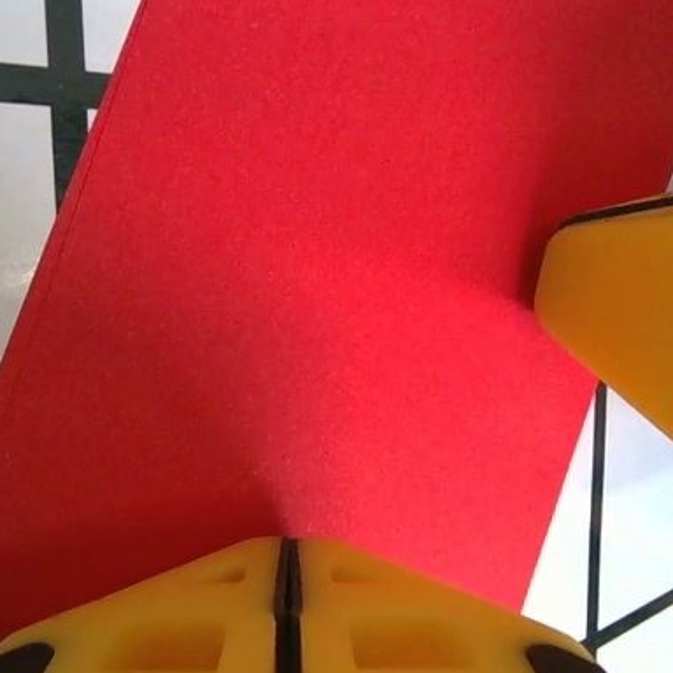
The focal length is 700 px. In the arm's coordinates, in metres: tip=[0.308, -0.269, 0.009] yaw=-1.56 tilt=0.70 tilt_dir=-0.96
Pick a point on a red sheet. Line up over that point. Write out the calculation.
Red sheet: at (276, 337)
Spot straight below the gripper: (279, 562)
Error right in the picture ≈ -0.002 m
Error up in the picture ≈ 0.032 m
Picture right, in the arm's axes = (cos(yaw), sin(yaw)) = (cos(-1.56), sin(-1.56)) = (0.011, -1.000)
Picture up, in the arm's axes = (-sin(yaw), cos(yaw)) = (1.000, 0.011)
Move = error right × picture right + error up × picture up = -0.002 × (0.011, -1.000) + 0.032 × (1.000, 0.011) = (0.032, 0.002) m
New position = tip + move = (0.308, -0.269) + (0.032, 0.002) = (0.340, -0.267) m
Length of the move = √(0.032² + 0.002²) = 0.032 m
Lined up already (within 0.02 m)? 0.032 ≥ 0.02, so no
